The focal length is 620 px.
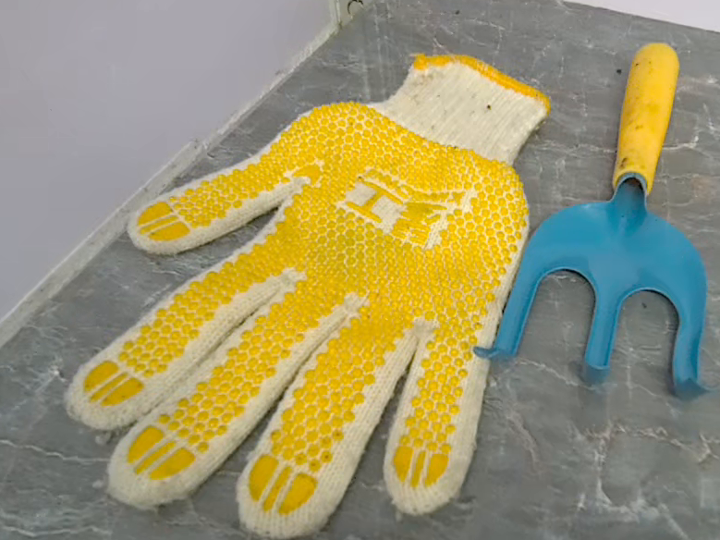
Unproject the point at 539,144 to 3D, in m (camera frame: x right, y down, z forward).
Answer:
(0.090, -0.058, 0.301)

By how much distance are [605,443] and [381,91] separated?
0.725 feet

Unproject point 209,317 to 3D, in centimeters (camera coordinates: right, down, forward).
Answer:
(-4.8, 1.6, 23.0)

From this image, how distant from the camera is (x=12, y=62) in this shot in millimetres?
287

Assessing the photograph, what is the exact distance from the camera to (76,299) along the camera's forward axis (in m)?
0.258

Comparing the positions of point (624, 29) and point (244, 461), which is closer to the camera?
point (244, 461)

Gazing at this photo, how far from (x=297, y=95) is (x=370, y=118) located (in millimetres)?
65

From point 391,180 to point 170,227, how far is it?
0.090 meters

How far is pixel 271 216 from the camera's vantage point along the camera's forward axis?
28.0 cm

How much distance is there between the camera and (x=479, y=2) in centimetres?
41.0

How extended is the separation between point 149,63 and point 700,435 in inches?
11.70

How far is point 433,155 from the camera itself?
0.285 metres

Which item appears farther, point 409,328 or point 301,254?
point 301,254

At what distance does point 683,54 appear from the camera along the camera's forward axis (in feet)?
1.145

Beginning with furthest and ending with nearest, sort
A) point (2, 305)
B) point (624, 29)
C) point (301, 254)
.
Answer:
1. point (624, 29)
2. point (2, 305)
3. point (301, 254)

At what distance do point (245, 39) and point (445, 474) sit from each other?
289 millimetres

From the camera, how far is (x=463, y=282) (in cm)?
23.4

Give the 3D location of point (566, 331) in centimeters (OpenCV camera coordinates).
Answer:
(7.7, 2.1, 21.9)

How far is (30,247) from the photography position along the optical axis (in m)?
0.305

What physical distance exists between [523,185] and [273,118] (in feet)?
0.427

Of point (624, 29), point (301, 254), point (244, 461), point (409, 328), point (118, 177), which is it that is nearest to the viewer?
point (244, 461)

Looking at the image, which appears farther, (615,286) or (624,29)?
(624,29)

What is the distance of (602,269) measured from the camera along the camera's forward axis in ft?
0.745
